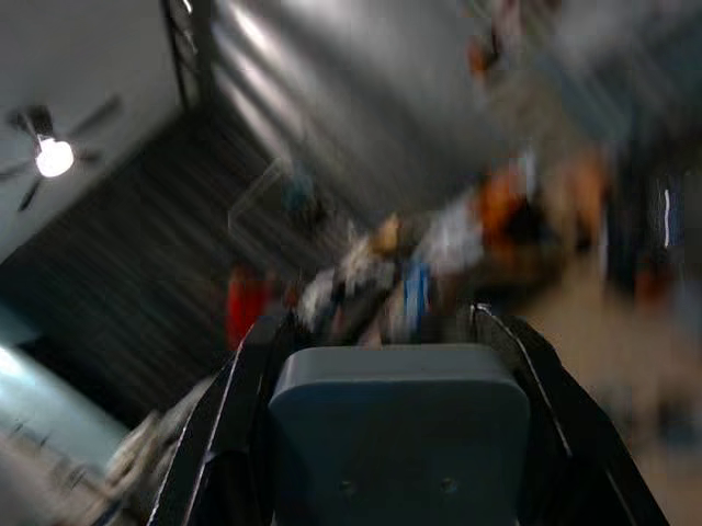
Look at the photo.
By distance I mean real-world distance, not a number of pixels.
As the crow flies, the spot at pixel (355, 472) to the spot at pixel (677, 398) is 29.5 cm.
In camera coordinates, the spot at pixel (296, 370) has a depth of 7.5 cm.
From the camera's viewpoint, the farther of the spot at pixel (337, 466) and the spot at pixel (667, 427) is the spot at pixel (667, 427).
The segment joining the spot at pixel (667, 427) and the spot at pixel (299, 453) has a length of 29.1 cm.
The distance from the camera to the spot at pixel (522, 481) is 7.6 cm.
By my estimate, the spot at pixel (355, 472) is 7.5 cm from the camera.
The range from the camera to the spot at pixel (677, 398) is 28.1 cm.
